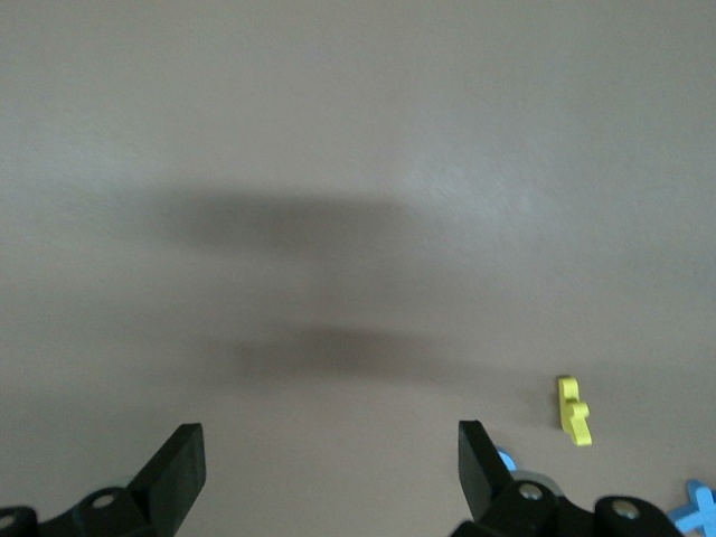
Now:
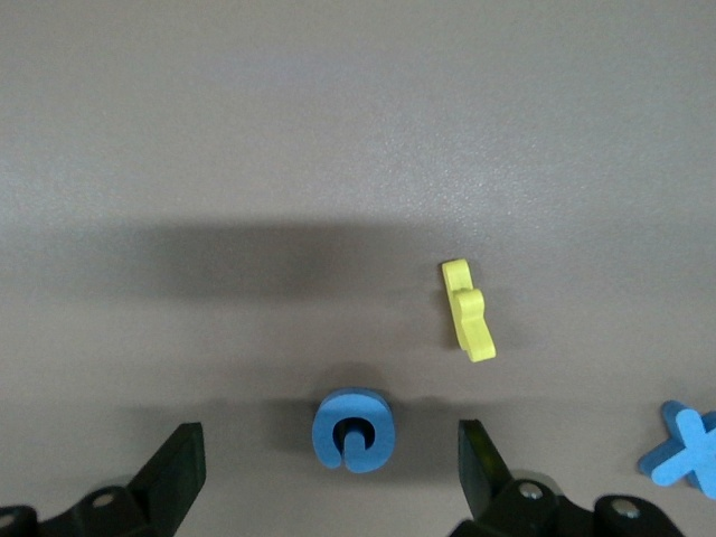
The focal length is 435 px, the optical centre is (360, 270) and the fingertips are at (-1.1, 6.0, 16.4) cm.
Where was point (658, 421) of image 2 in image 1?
[683, 490]
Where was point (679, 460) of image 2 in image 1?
[694, 517]
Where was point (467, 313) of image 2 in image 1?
[575, 415]
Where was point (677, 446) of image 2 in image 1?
[694, 509]
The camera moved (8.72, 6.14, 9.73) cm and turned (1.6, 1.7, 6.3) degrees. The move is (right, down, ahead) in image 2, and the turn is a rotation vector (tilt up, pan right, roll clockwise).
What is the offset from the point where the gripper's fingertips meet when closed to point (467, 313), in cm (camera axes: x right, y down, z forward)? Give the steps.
Match in image 1: (575, 415)
Lens distortion: small
With the camera's turn undone = (575, 415) rotated by (-1.6, -1.7, -6.3) degrees = (576, 403)
Disparity in x = 576 - 467 = 109 px
Pixels from centre = 576 - 360 = 216 px
Depth = (focal length · move right - pixels from centre · move ahead) / disparity = (435 · 8.72 - 216 · 9.73) / 109 = (3793.2 - 2101.68) / 109 = 1691.52 / 109 = 15.5 cm
Right of the camera = (x - centre x) · depth / focal length = (467 - 360) · 15.5 / 435 = 3.8 cm
Down from the camera = (y - centre y) · depth / focal length = (313 - 270) · 15.5 / 435 = 1.5 cm
From the fingertips = (right, down, depth) - fingertips = (3.8, 1.5, 15.5) - (-1.1, 6.0, 16.4) = (4.9, -4.5, -0.9) cm
Is that point where the fingertips would close? no
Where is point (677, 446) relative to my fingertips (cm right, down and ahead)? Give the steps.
Match in image 1: (694, 509)
Lens distortion: small
With the camera's turn undone = (694, 509) rotated by (-1.6, -1.7, -6.3) degrees = (703, 482)
Disparity in y = 482 - 446 = 36 px
Pixels from centre = 482 - 270 = 212 px
Depth = (focal length · move down - pixels from centre · move ahead) / disparity = (435 · 6.14 - 212 · 9.73) / 36 = (2670.9 - 2062.76) / 36 = 608.14 / 36 = 16.9 cm
Right of the camera ≈ 12.5 cm
Down from the camera ≈ 7.0 cm
From the fingertips = (right, down, depth) - fingertips = (12.5, 7.0, 16.9) - (-1.1, 6.0, 16.4) = (13.6, 1.0, 0.5) cm
Is that point where the fingertips would close? no
